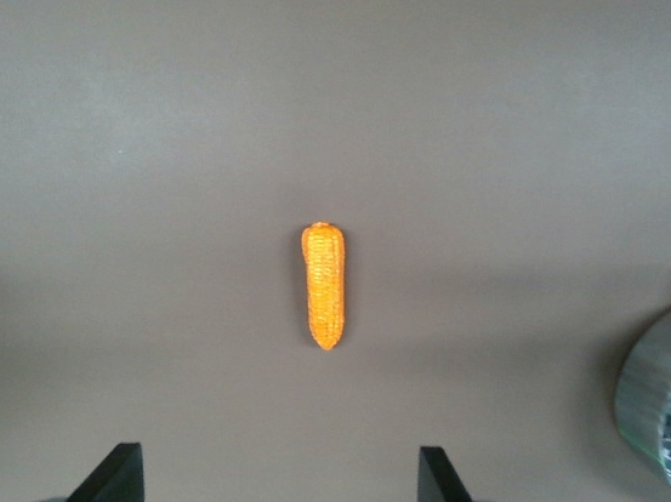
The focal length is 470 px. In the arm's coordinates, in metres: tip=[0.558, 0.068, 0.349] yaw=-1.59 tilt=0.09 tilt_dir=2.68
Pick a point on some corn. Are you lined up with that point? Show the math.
Corn: pixel (322, 239)
Spot straight below the gripper: (314, 284)
Error right in the image ≈ 0.009 m
Error up in the image ≈ 0.045 m
Image right, in the arm's axes = (cos(yaw), sin(yaw)) = (cos(-1.59), sin(-1.59)) = (-0.019, -1.000)
Image up, in the arm's axes = (-sin(yaw), cos(yaw)) = (1.000, -0.019)
Move = error right · image right + error up · image up = 0.009 · (-0.019, -1.000) + 0.045 · (1.000, -0.019) = (0.045, -0.010) m
Goal = tip + move = (0.558, 0.068) + (0.045, -0.010) = (0.603, 0.058) m
Length of the move = √(0.045² + (-0.010)²) = 0.046 m
Lined up (within 0.02 m)? 0.046 ≥ 0.02, so no
